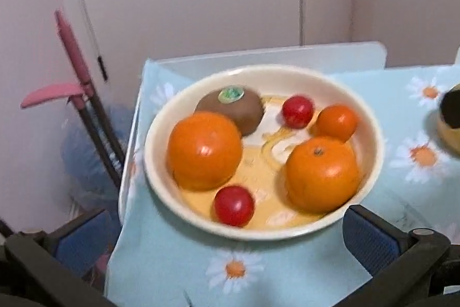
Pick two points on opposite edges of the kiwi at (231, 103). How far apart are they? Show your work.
Real size ~ 5.3 cm
Edge pixels: (210, 93), (261, 119)
Size in the image = sqrt((261 - 210)**2 + (119 - 93)**2) = 57 px
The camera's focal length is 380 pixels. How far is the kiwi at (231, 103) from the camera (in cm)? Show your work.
Depth = focal length * real size / size in the image = 380 * 5.3 / 57 = 35.3 cm
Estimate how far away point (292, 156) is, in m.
0.282
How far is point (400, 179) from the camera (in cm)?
30.8
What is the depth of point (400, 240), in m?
0.097
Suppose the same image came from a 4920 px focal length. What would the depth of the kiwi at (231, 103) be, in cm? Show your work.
Depth = focal length * real size / size in the image = 4920 * 5.3 / 57 = 457.5 cm
